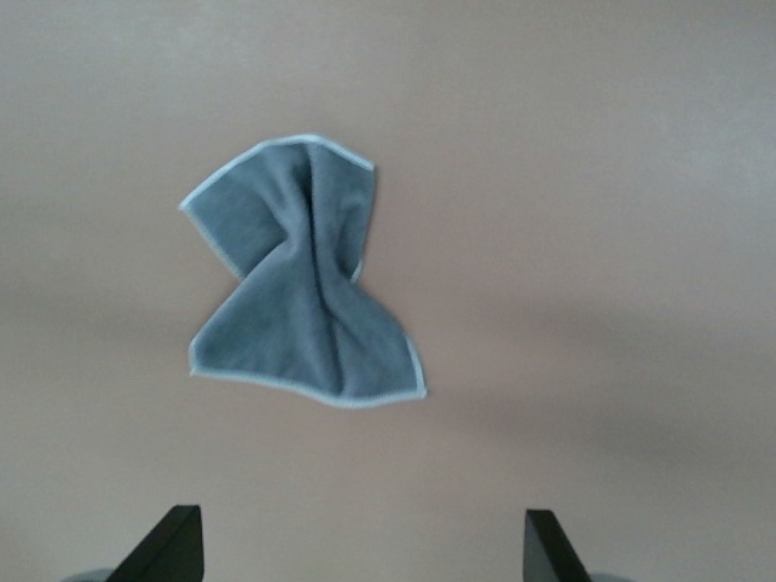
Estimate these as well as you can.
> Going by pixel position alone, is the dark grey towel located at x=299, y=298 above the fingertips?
Yes.
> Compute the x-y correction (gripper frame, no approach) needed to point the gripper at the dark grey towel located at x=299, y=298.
You'd move 0.077 meters left and 0.043 meters up.
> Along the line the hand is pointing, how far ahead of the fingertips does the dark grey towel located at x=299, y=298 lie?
0.319 meters forward.
